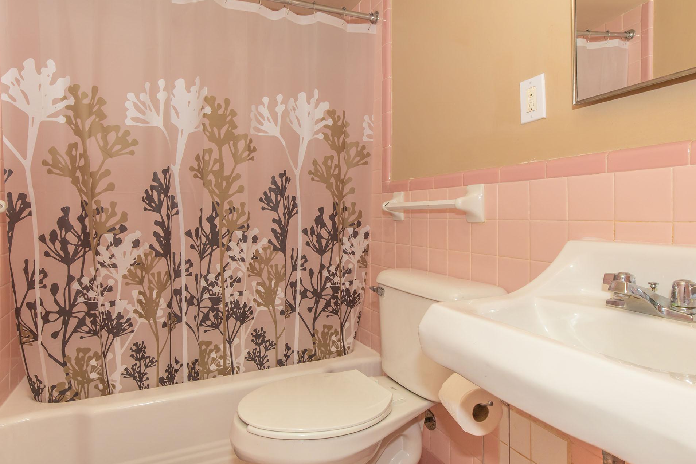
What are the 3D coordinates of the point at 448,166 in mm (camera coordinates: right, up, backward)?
(345, 233, -1433)

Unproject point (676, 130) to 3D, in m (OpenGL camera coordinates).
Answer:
(0.65, 0.21, -0.86)

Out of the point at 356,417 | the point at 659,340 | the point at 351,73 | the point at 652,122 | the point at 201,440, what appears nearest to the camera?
the point at 659,340

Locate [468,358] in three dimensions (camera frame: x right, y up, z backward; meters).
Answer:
(0.19, -0.20, -0.65)

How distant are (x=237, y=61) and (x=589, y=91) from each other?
3.80 ft

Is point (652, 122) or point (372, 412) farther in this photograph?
point (372, 412)

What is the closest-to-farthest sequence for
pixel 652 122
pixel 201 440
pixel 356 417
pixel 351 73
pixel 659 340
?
pixel 659 340, pixel 652 122, pixel 356 417, pixel 201 440, pixel 351 73

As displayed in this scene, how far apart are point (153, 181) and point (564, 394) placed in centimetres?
134

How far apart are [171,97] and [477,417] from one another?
140 centimetres

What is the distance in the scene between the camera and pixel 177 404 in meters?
1.40

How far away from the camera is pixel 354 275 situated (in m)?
1.77

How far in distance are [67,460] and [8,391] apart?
1.13 ft

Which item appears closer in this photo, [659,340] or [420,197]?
[659,340]

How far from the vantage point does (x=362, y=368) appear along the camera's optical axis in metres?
1.74

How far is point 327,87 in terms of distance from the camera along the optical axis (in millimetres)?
1679

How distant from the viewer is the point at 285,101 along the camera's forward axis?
1.59 meters

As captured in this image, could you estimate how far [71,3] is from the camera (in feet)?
4.09

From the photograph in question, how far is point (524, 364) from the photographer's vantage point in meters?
0.57

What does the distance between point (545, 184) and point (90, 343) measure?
1.52m

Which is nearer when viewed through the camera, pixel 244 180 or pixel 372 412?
pixel 372 412

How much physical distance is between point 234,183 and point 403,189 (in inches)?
26.5

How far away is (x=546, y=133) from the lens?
3.63 ft

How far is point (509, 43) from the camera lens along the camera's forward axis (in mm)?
1192
